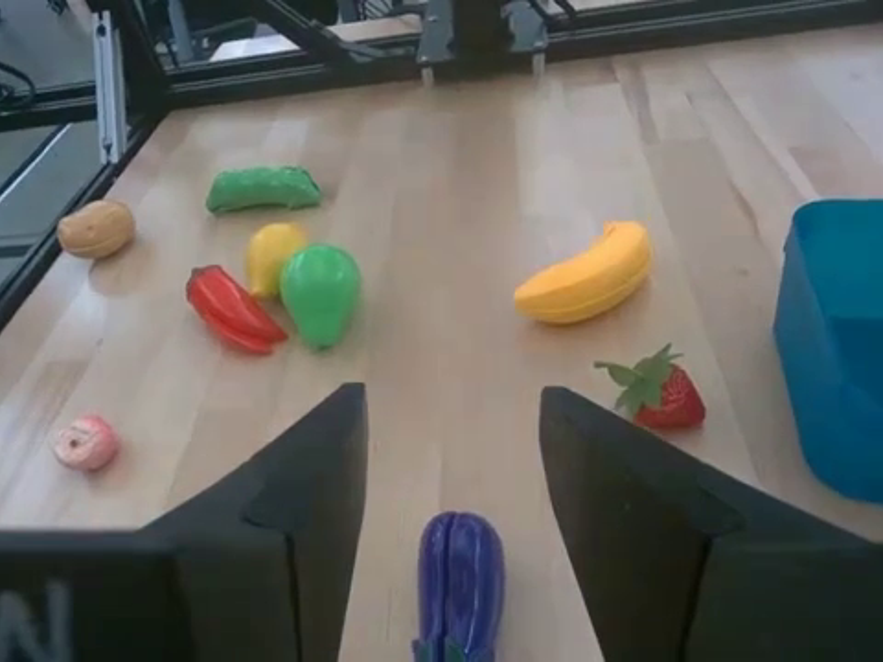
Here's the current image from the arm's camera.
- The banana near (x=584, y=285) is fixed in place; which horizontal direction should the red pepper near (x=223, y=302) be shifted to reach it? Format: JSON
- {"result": "right"}
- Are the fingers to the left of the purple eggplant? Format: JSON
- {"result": true}
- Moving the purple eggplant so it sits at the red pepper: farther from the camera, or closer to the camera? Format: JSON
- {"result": "farther"}
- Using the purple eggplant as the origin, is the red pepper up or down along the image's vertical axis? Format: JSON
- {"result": "up"}
